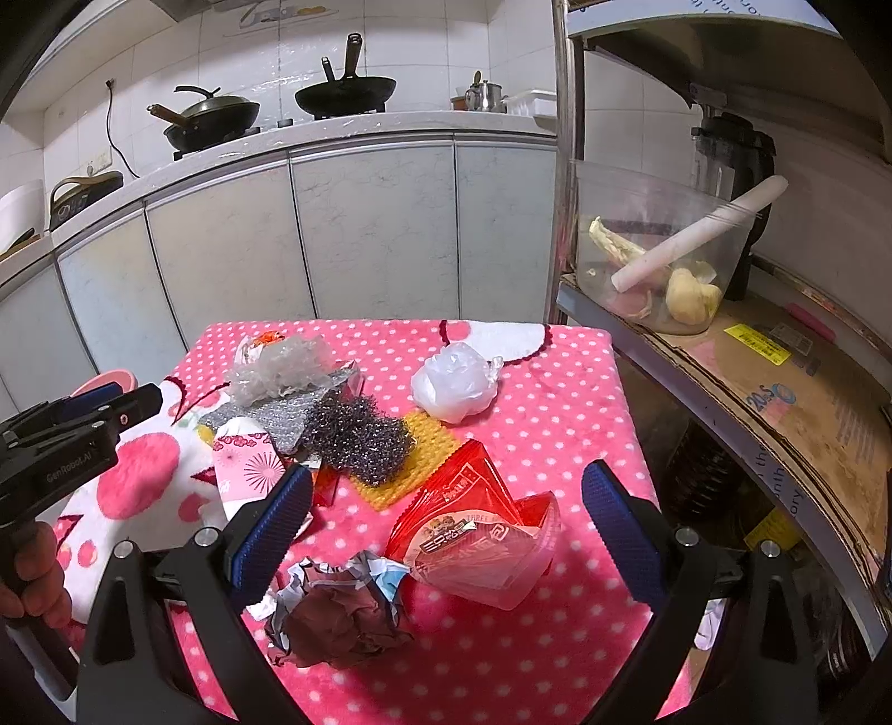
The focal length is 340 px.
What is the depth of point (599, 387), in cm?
28.7
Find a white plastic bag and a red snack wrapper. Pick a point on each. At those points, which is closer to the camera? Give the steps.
White plastic bag: at (456, 383), depth ≈ 24.5 cm
Red snack wrapper: at (466, 540), depth ≈ 16.2 cm
Comparison: 16.2 < 24.5
Answer: red snack wrapper
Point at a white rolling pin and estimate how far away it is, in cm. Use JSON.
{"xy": [698, 232], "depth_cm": 27.8}
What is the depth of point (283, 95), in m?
0.858
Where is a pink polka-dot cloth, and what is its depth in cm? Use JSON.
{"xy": [565, 431], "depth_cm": 25.6}
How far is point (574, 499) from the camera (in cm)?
20.6
